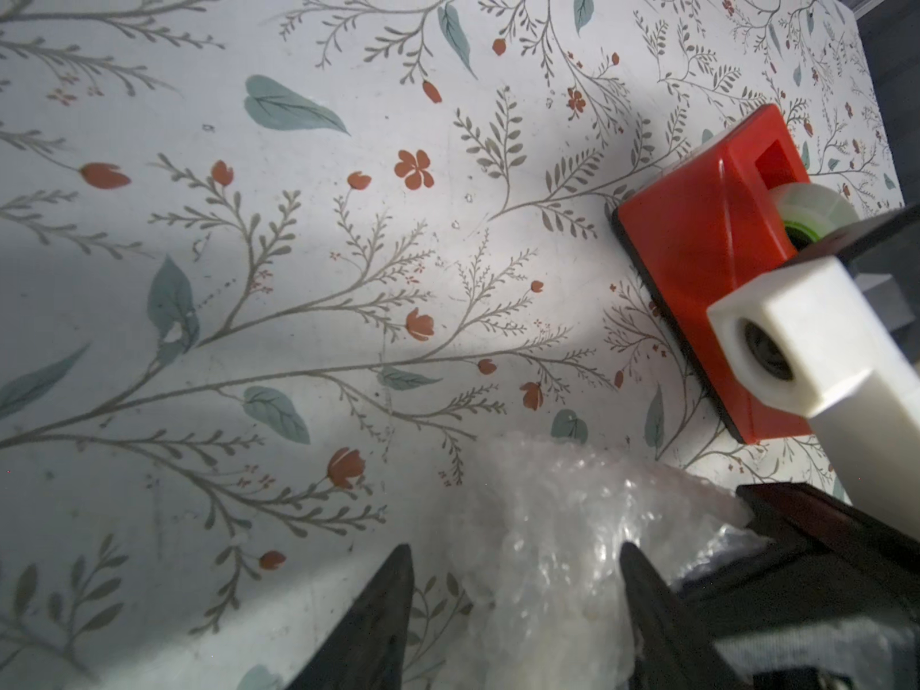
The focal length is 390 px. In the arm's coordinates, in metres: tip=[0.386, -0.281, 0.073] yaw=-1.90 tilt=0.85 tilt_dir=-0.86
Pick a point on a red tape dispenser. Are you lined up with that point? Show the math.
Red tape dispenser: pixel (713, 269)
Where the gripper would land if lowered straight down: (439, 525)
Offset right in the image ≈ 0.115 m
Offset up in the image ≈ 0.100 m
Image right, in the arm's axes = (cos(yaw), sin(yaw)) = (cos(-1.90), sin(-1.90)) = (-0.323, -0.946)
Image up, in the arm's axes = (-sin(yaw), cos(yaw)) = (0.946, -0.323)
Move = offset right × image right + offset up × image up = 0.115 × (-0.323, -0.946) + 0.100 × (0.946, -0.323) = (0.057, -0.141) m
New position = tip + move = (0.386, -0.281) + (0.057, -0.141) = (0.443, -0.422) m
Length of the move = √(0.057² + (-0.141)²) = 0.152 m
Lined up (within 0.02 m)? 0.152 ≥ 0.02, so no
